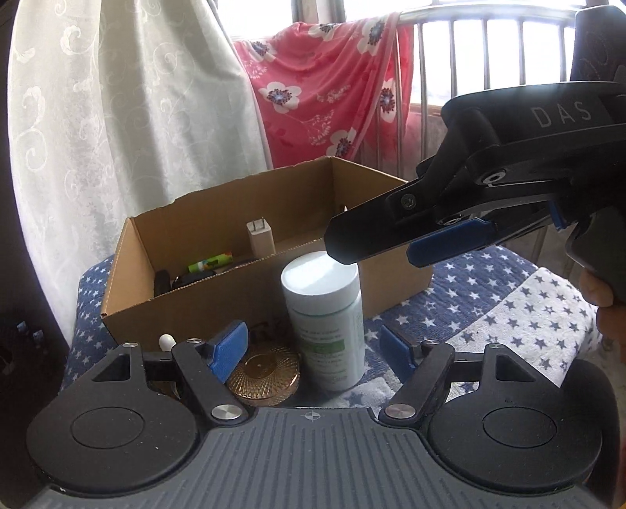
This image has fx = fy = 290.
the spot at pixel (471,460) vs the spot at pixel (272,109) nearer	the spot at pixel (471,460)
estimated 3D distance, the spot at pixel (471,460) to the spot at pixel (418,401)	0.9 inches
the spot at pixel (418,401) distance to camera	2.5 inches
